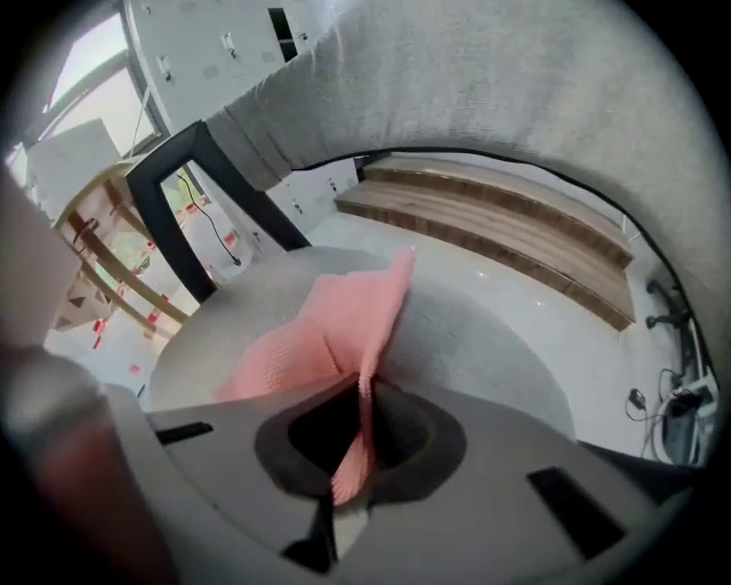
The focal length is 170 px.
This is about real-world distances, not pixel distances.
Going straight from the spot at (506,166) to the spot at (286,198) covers 137.0 cm.
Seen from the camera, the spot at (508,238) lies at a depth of 59.8 cm.
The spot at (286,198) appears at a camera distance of 84.5 cm.
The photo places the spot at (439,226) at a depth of 73.4 cm.
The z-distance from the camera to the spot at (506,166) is 76.8 cm.
